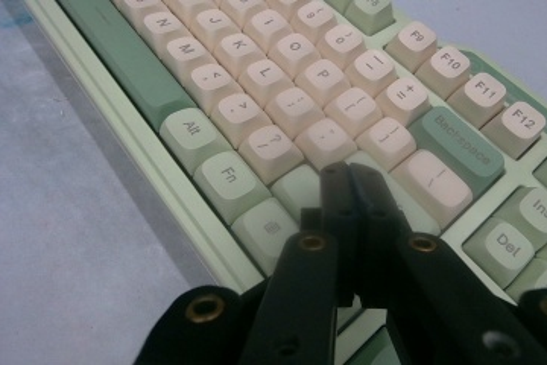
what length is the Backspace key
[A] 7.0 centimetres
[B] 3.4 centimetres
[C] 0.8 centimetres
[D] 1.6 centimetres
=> B
